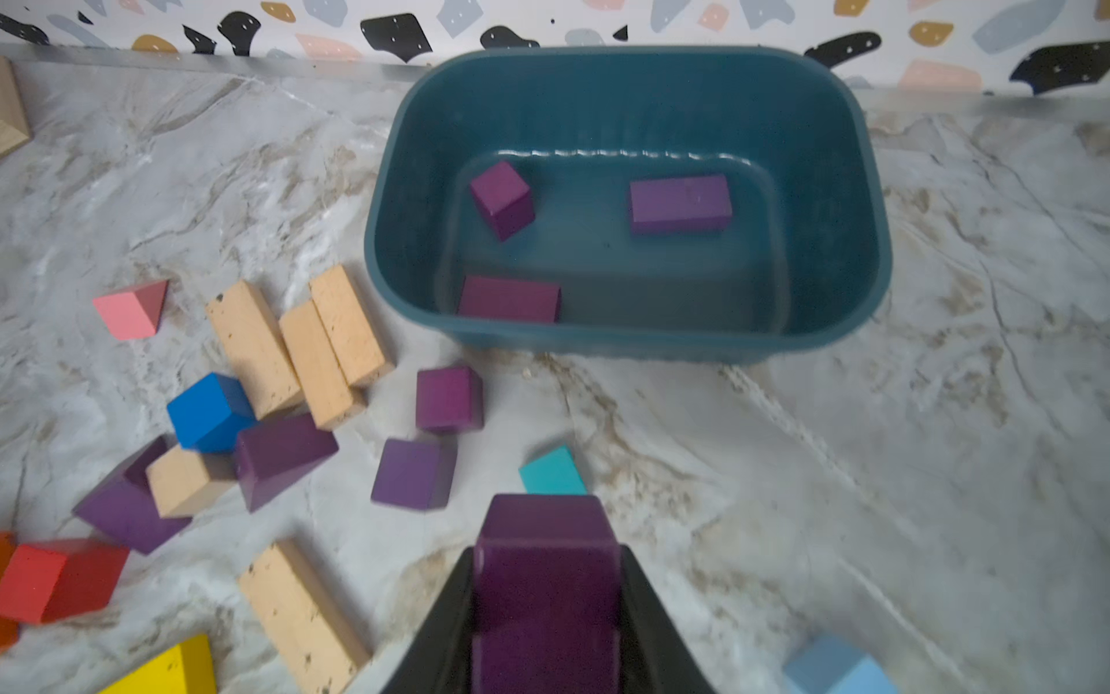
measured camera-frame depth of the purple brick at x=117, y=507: 20.6 cm
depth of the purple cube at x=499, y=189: 23.9 cm
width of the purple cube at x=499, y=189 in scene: 3.3 cm
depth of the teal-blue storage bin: 25.4 cm
